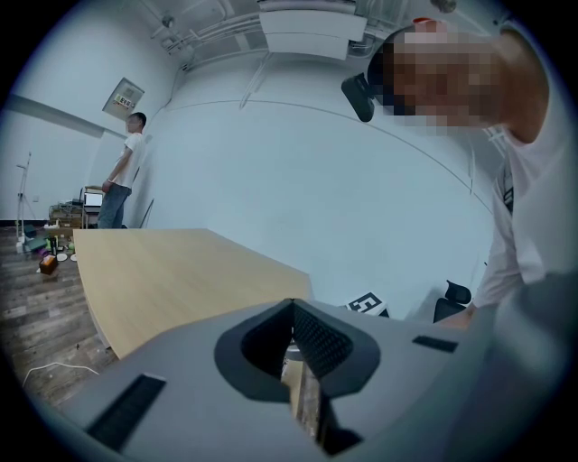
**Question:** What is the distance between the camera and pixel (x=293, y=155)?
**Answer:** about 101.5cm

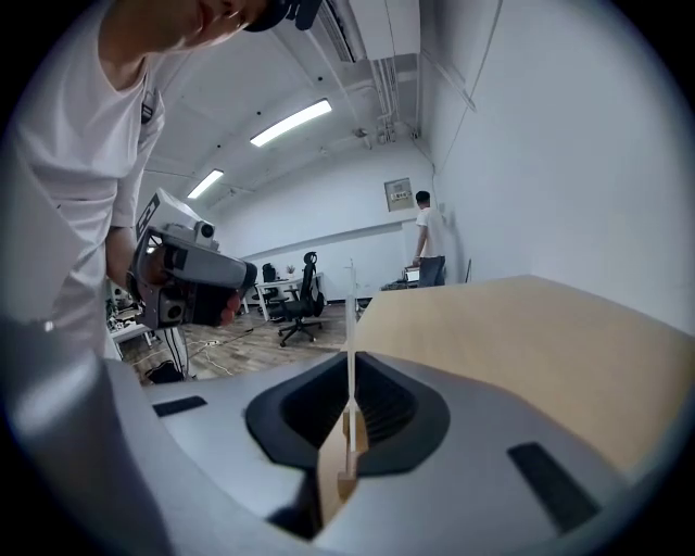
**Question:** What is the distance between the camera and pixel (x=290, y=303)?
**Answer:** about 210.8cm

